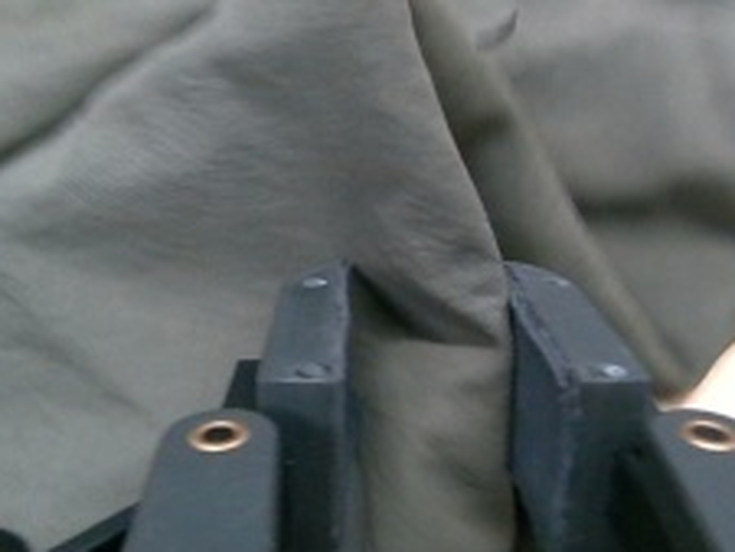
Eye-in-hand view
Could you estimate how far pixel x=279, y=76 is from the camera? It's roughly 0.099 m from the lens.
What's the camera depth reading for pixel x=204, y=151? Somewhere near 0.113 m.
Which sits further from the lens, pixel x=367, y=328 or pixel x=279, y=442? Pixel x=367, y=328 is deeper.
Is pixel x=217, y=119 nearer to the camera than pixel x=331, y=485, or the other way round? Pixel x=331, y=485 is the nearer one.
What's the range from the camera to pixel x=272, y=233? About 0.114 m from the camera.
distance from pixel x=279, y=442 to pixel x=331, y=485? Around 0.010 m, point to point.
